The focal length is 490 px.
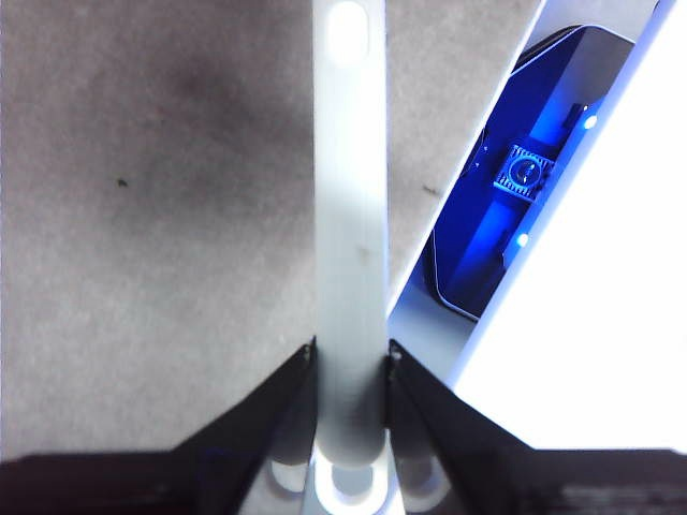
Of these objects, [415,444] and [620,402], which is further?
[620,402]

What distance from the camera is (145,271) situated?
26.0 centimetres

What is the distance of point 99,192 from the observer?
10.05 inches

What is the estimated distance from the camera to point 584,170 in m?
0.23

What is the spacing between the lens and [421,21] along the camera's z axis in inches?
8.90

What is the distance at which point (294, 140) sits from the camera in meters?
0.24

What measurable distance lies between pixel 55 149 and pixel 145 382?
13.2 cm

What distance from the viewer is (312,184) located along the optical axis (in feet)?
0.80

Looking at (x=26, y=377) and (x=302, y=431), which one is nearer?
(x=302, y=431)

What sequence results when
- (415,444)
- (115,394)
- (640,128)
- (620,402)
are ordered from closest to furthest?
1. (415,444)
2. (640,128)
3. (620,402)
4. (115,394)

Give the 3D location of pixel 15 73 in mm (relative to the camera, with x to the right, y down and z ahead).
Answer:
(-172, -95, 249)

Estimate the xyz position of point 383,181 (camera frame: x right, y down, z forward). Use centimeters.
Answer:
(0.8, -1.8, 11.4)

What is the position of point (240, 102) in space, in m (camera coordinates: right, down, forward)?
(-0.054, -0.077, 0.240)

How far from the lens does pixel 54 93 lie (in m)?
0.25

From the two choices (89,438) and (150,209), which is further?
(89,438)

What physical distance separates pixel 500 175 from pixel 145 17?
64.9 centimetres

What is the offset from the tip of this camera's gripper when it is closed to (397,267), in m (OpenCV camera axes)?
(0.022, -0.025, 0.123)

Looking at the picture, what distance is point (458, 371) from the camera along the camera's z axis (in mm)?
253

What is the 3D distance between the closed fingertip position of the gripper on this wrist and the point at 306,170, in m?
0.14

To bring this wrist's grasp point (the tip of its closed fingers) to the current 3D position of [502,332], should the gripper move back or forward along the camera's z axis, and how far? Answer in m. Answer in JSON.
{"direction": "forward", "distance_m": 0.122}

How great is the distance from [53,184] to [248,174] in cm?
10.5

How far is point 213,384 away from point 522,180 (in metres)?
0.66

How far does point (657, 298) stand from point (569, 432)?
0.08 metres

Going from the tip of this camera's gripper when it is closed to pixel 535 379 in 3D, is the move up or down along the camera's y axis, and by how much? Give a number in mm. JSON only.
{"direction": "down", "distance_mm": 32}

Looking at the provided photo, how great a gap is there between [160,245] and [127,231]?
19 millimetres

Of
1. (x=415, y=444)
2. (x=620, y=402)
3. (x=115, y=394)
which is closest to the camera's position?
(x=415, y=444)

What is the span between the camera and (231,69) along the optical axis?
23.8 centimetres
